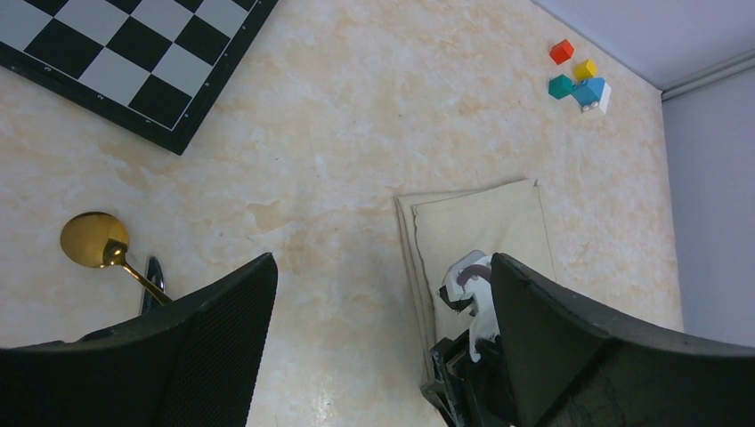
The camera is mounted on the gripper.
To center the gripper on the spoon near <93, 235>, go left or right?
left
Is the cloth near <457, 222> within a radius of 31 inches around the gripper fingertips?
yes
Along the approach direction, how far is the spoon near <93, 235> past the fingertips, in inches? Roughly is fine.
4
